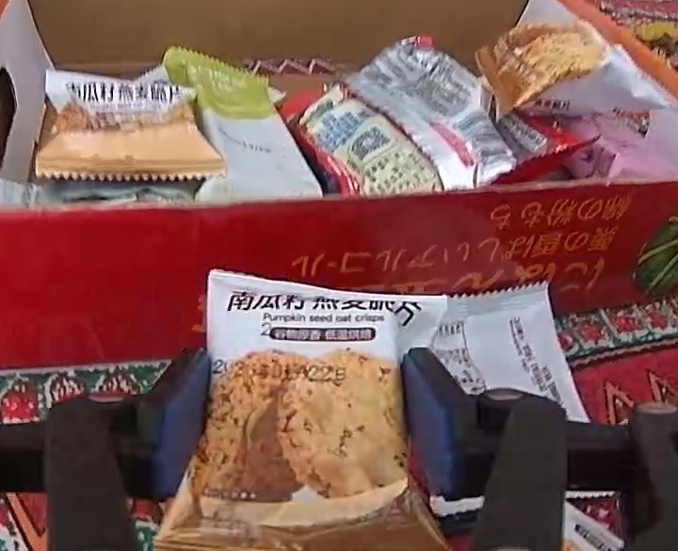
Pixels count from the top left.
Operator: What's the camera's distance to the spot at column 93, row 511, in meters? Just the number.
Robot: 0.072
Operator: What's the camera's distance to the spot at column 574, row 251, in meters? Just the number.
Robot: 0.246
Operator: What's the camera's distance to the spot at column 222, row 241, in meters? Just the number.
Robot: 0.201
